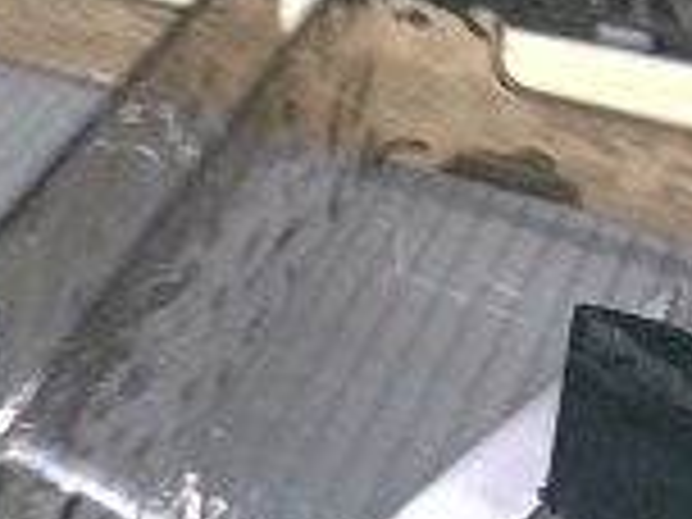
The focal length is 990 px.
Find the real distance, not the image one, between the bin located at x=671, y=275 and point x=416, y=52. A rough figure will do. Spell it out.
nine centimetres
Give me the range from the camera to point x=525, y=279. A rough figure will do. Spell it out.
twenty-nine centimetres
Straight-line distance, point x=161, y=457 to point x=530, y=270? A rough figure will do. Spell it out.
twelve centimetres
